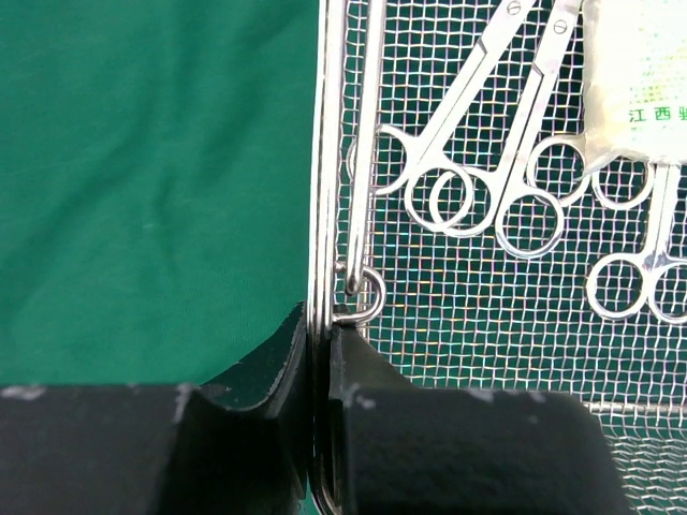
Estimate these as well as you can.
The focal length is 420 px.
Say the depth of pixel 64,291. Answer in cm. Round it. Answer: It's roughly 26 cm from the lens.
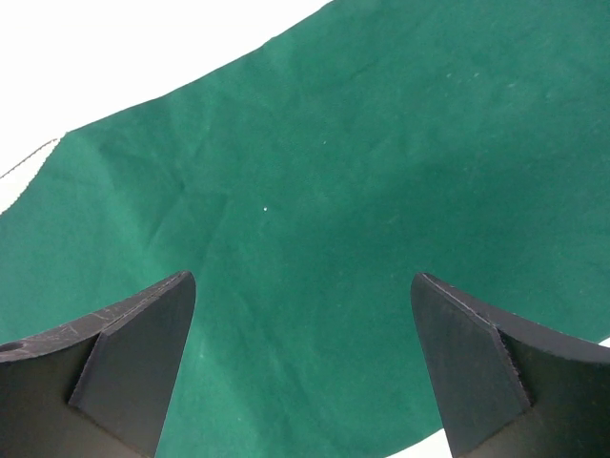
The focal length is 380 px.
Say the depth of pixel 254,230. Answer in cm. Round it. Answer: It's roughly 26 cm from the lens.
